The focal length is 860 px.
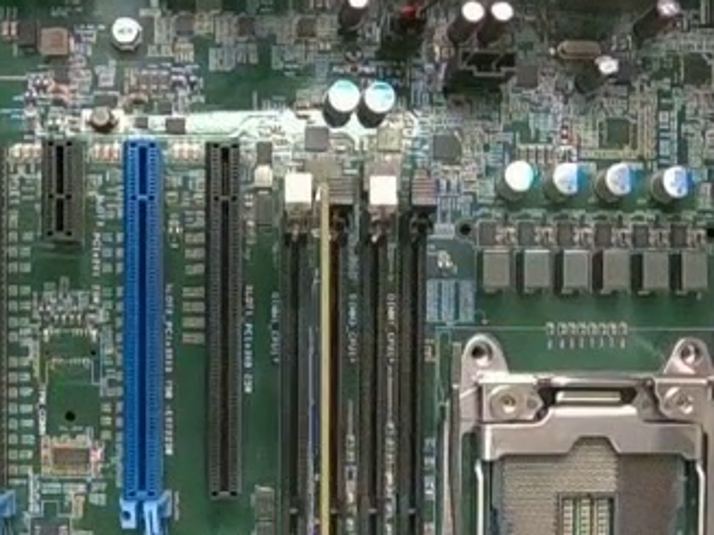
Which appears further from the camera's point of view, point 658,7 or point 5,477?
point 658,7

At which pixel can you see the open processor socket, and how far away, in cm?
(591, 531), 22.8 cm

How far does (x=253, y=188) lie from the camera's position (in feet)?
0.74

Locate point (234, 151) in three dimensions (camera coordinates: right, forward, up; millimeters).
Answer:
(-31, 217, 29)

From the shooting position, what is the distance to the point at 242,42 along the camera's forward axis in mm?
228

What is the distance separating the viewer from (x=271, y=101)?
0.746 feet

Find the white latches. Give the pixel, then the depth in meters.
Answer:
(297,188), 0.207 meters

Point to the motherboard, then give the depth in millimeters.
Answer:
[79, 466], 213 millimeters

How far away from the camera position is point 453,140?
0.761 feet

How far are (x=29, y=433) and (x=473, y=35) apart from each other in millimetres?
155

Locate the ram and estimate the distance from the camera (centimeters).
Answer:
(325, 425), 21.5 centimeters

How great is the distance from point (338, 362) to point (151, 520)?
0.203ft

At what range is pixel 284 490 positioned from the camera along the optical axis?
0.22 meters

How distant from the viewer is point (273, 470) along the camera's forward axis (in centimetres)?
22.0

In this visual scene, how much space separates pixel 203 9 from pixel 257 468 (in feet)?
0.40

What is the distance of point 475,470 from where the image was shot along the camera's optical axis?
0.733 ft

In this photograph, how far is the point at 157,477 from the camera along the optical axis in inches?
8.22

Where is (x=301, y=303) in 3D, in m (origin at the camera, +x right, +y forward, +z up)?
(-0.015, 0.222, -0.010)

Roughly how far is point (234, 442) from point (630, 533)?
0.11 meters

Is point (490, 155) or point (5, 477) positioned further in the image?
point (490, 155)
